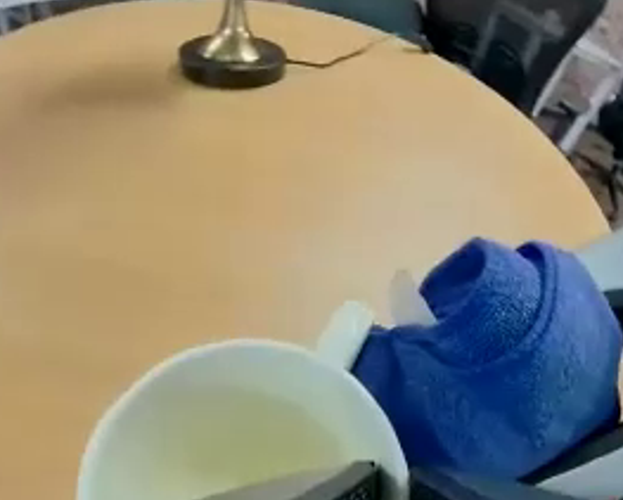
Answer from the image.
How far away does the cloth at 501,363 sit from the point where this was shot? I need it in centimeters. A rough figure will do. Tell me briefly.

8 centimetres, roughly.

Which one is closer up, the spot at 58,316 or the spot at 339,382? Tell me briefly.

The spot at 339,382 is the nearer one.

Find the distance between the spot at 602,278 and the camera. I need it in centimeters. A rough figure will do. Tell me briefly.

It's 10 centimetres away.

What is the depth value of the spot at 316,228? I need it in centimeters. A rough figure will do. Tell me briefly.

27 centimetres.

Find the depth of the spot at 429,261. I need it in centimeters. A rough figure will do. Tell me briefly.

26 centimetres.

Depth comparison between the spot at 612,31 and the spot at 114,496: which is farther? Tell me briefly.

The spot at 612,31 sits farther back.

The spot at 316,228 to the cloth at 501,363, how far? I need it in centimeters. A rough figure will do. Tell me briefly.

About 20 centimetres.

